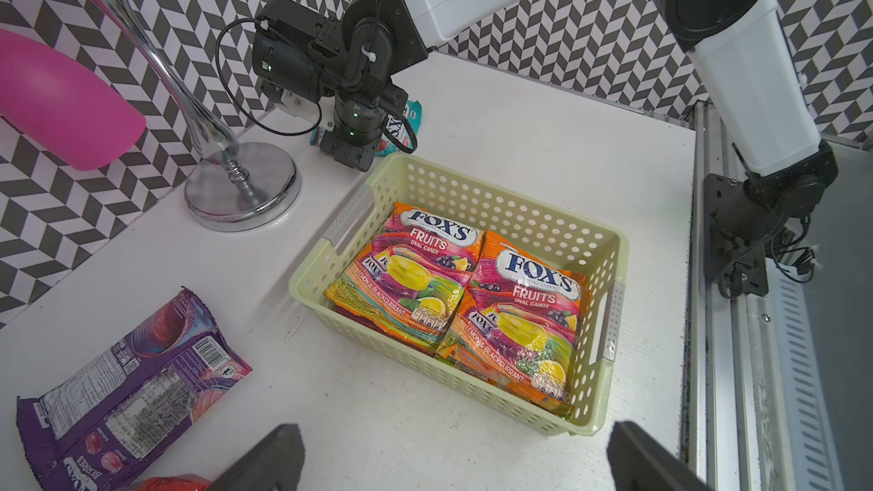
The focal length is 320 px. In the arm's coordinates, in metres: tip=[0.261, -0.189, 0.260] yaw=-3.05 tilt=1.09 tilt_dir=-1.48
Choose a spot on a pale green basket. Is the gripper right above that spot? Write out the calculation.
Pale green basket: at (578, 245)
Spot straight below the gripper: (437, 471)
Offset right in the image ≈ 0.163 m
Offset up in the image ≈ 0.204 m
Image right, in the arm's axes = (cos(yaw), sin(yaw)) = (cos(-3.05), sin(-3.05)) = (-0.996, -0.091)
Image up, in the arm's axes = (-sin(yaw), cos(yaw)) = (0.091, -0.996)
Move = offset right × image right + offset up × image up = 0.163 × (-0.996, -0.091) + 0.204 × (0.091, -0.996) = (-0.144, -0.218) m
Goal = tip + move = (0.261, -0.189) + (-0.144, -0.218) = (0.117, -0.407) m
Distance to move = √((-0.144)² + (-0.218)²) = 0.261 m
Lined up (within 0.02 m)? 0.261 ≥ 0.02, so no
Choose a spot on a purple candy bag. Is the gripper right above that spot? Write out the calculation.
Purple candy bag: at (102, 426)
Spot straight below the gripper: (437, 471)
Offset right in the image ≈ -0.300 m
Offset up in the image ≈ 0.031 m
Image right, in the arm's axes = (cos(yaw), sin(yaw)) = (cos(-3.05), sin(-3.05)) = (-0.996, -0.091)
Image up, in the arm's axes = (-sin(yaw), cos(yaw)) = (0.091, -0.996)
Move = offset right × image right + offset up × image up = -0.300 × (-0.996, -0.091) + 0.031 × (0.091, -0.996) = (0.302, -0.004) m
Goal = tip + move = (0.261, -0.189) + (0.302, -0.004) = (0.563, -0.193) m
Distance to move = √(0.302² + (-0.004)²) = 0.302 m
Lined up (within 0.02 m)? 0.302 ≥ 0.02, so no
